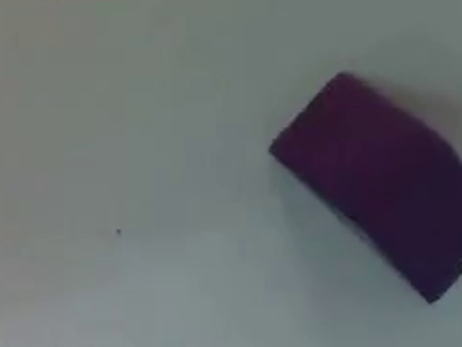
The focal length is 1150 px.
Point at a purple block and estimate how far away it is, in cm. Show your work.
Location: (389, 188)
Opposite edges: (352, 223), (436, 134)
Span in pixels = sqrt((436 - 352)**2 + (223 - 134)**2) = 122 px
Actual span ~ 3.1 cm
Distance = focal length * actual span / span in pixels = 1150 * 3.1 / 122 = 29.2 cm
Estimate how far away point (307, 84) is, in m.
0.303
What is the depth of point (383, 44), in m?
0.306
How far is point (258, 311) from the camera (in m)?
0.296
